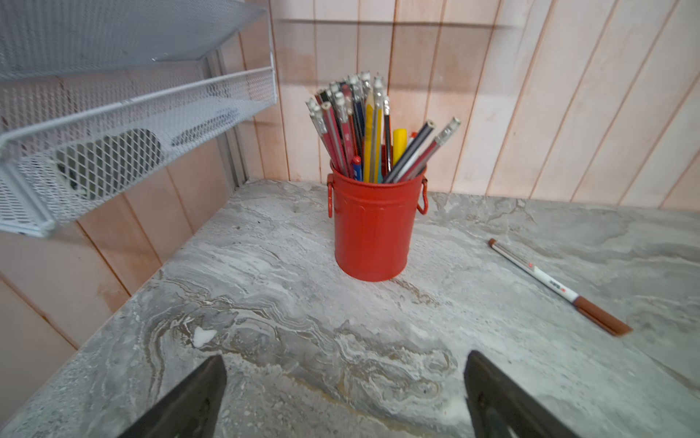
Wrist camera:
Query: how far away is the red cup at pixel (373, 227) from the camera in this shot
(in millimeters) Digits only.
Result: 234
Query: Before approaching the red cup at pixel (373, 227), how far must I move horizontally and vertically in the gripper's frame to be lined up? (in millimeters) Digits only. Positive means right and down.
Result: 28, 21
